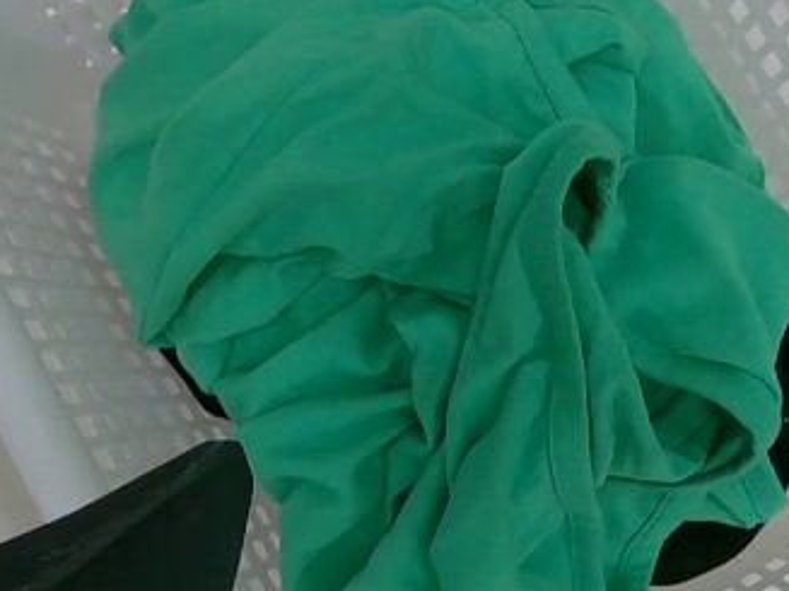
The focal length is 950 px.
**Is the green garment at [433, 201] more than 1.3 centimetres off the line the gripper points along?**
yes

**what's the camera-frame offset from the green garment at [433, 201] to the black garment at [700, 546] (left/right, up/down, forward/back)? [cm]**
right by 8.1 centimetres; down by 10.0 centimetres; forward by 7.9 centimetres

